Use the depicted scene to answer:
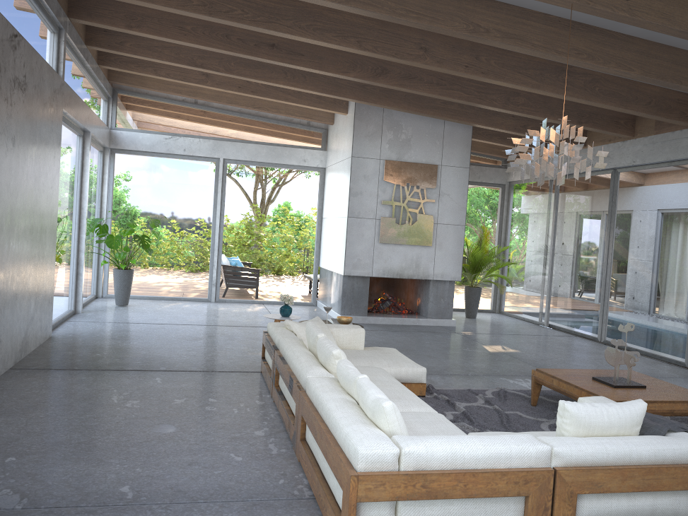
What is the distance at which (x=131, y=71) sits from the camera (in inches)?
381

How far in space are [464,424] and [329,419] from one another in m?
1.91

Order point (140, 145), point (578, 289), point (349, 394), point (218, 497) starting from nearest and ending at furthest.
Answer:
1. point (218, 497)
2. point (349, 394)
3. point (578, 289)
4. point (140, 145)

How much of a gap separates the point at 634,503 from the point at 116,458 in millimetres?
2889

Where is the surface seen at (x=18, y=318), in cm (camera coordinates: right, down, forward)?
(-309, 57, 597)

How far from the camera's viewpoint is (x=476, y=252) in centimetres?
1184

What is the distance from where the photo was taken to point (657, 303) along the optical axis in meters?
8.74

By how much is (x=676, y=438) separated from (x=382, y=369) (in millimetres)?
2608

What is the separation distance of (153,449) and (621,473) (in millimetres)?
2737

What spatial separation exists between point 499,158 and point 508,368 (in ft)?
21.8

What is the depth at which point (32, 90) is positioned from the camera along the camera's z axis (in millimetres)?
5998

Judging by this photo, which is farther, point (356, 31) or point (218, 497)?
point (356, 31)

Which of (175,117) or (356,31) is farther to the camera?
(175,117)

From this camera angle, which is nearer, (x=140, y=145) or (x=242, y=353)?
(x=242, y=353)

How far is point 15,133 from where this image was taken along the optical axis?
5562mm

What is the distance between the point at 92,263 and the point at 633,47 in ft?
29.0

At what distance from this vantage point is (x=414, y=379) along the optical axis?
566 centimetres

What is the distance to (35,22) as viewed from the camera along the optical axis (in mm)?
6332

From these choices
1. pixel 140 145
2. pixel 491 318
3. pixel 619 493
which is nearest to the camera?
pixel 619 493

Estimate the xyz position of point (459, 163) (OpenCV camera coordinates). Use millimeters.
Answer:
(1939, -1578, 10464)

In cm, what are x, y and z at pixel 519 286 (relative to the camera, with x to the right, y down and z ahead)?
(346, 56, 1233)

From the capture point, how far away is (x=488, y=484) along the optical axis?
2834 mm

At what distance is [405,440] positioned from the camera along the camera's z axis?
286 centimetres
